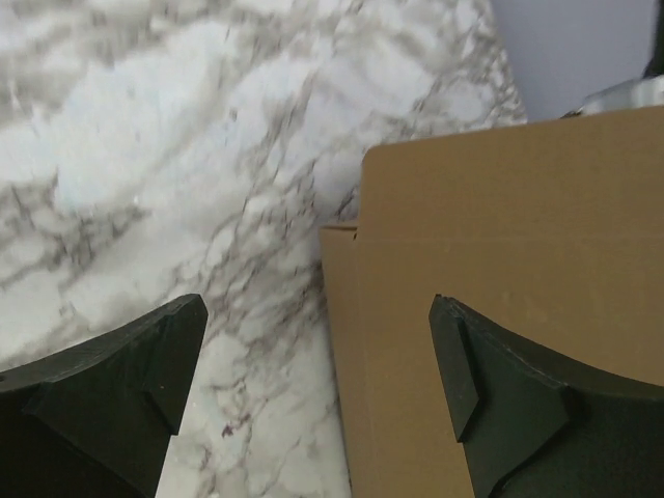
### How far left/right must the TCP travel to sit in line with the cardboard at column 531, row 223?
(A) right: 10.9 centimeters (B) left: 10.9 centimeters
(A) right: 10.9 centimeters

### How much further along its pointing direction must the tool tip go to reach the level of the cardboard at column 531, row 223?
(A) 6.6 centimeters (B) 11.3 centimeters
(A) 6.6 centimeters

